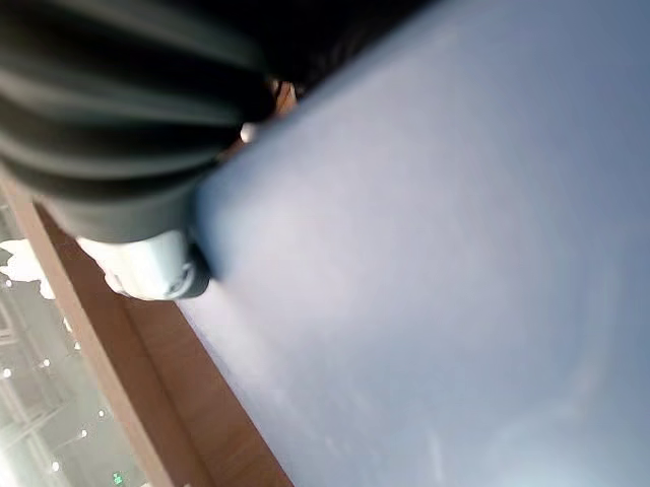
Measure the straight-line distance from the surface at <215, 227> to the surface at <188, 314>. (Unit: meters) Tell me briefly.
I get 0.065 m.
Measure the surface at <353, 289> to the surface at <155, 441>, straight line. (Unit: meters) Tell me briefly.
Approximately 0.354 m.
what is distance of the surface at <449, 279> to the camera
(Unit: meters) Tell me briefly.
About 0.049 m from the camera.
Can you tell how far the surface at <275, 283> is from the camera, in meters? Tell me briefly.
It's roughly 0.086 m from the lens.
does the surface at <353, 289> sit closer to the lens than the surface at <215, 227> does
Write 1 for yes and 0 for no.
1
